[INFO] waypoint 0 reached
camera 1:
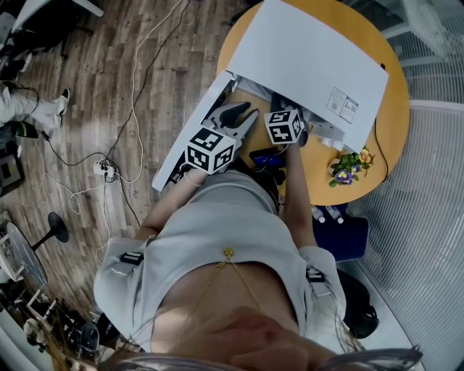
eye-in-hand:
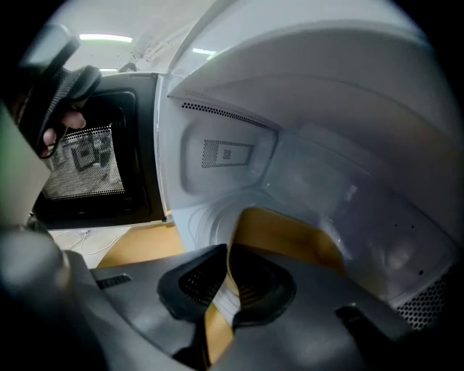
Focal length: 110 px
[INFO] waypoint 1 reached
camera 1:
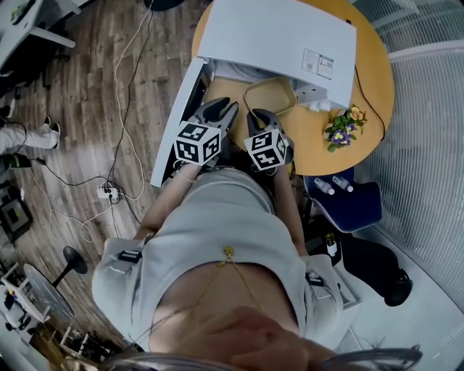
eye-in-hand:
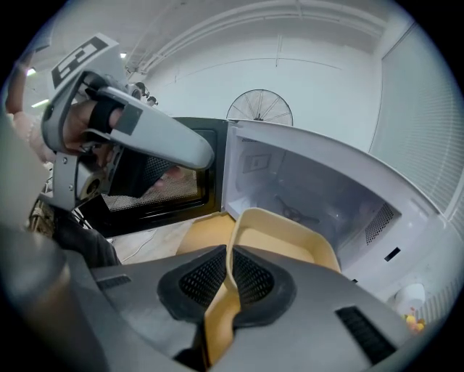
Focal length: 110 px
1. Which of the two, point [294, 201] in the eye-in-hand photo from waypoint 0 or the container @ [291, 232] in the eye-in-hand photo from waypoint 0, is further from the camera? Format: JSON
{"value": "point [294, 201] in the eye-in-hand photo from waypoint 0"}
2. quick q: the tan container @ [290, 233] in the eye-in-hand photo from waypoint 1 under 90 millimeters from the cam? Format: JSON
{"value": false}
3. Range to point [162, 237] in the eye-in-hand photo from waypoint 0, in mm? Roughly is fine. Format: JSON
{"value_mm": 182}
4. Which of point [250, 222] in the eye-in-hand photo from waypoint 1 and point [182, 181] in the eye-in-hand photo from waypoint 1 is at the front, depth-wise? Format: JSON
{"value": "point [250, 222] in the eye-in-hand photo from waypoint 1"}
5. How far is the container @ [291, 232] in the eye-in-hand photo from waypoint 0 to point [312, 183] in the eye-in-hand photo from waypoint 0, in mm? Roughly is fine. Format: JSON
{"value_mm": 158}
